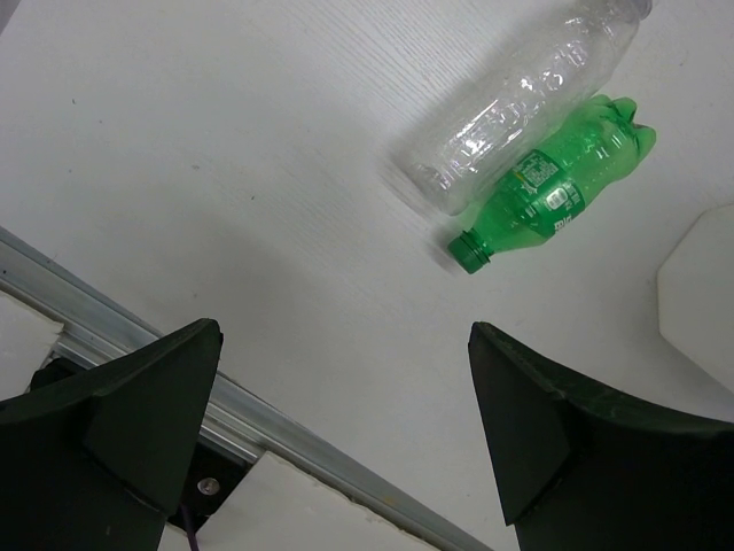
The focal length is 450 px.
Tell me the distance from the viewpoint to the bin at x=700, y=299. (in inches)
Depth: 13.7 in.
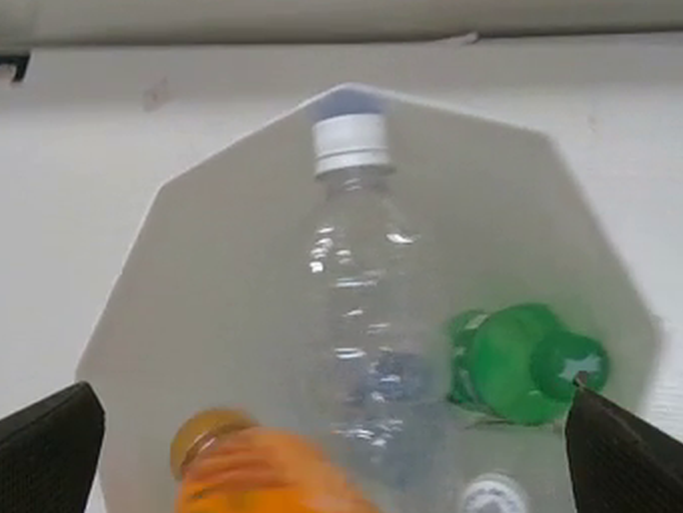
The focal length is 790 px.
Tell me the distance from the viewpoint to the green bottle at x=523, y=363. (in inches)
Depth: 14.2 in.
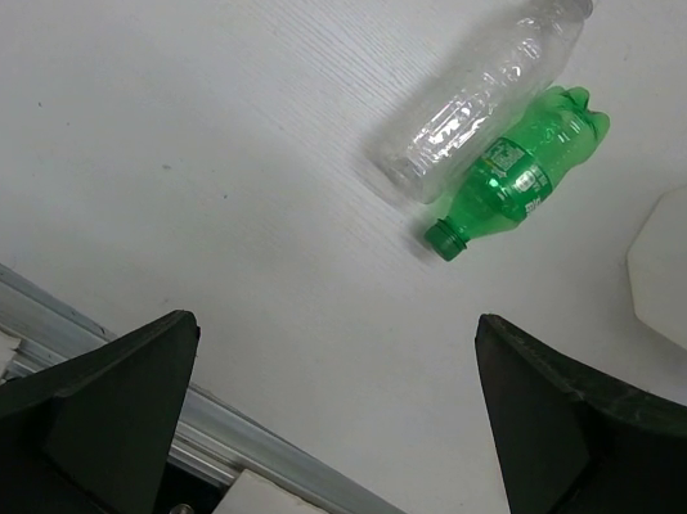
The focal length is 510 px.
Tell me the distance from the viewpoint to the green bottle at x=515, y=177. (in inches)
Depth: 14.3 in.
